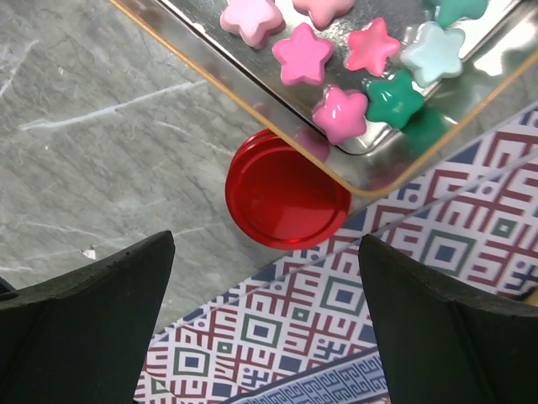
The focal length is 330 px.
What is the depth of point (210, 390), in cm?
24.9
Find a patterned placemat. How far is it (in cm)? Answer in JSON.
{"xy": [287, 337], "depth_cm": 21.9}
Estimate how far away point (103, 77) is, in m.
0.16
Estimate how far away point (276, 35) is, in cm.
14.1
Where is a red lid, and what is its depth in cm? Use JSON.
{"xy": [284, 202], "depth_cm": 16.3}
